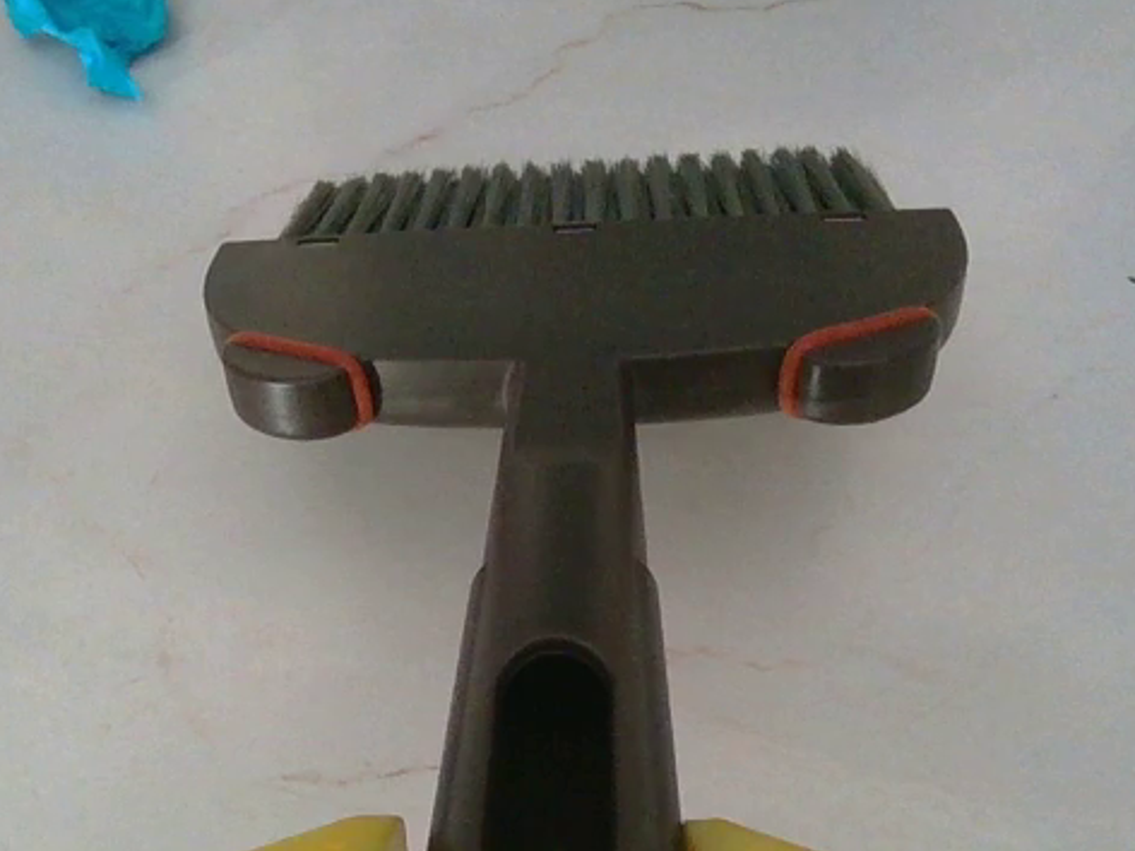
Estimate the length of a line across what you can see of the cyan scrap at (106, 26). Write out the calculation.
Physical size ~ 4.7 cm
Endpoints: (13, 26), (167, 26)
Size in pixels = 167 - 13 = 154 px
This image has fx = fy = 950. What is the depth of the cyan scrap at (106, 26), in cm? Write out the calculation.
Distance from the camera = focal length * physical size / size in pixels = 950 * 4.7 / 154 = 29.0 cm
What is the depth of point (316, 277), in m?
0.175
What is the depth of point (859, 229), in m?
0.170
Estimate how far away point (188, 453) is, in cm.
22.5
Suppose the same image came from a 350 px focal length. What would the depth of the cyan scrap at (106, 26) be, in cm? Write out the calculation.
Distance from the camera = focal length * physical size / size in pixels = 350 * 4.7 / 154 = 10.7 cm
